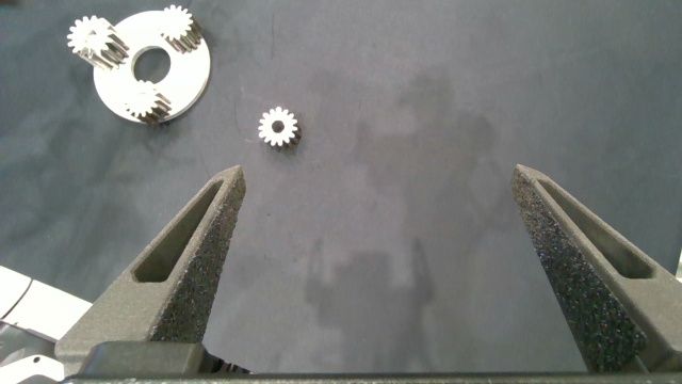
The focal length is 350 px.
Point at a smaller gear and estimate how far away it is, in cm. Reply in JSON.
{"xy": [280, 131], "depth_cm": 38.5}
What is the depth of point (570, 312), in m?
0.091
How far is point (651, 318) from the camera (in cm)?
6.7
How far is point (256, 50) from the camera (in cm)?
41.3
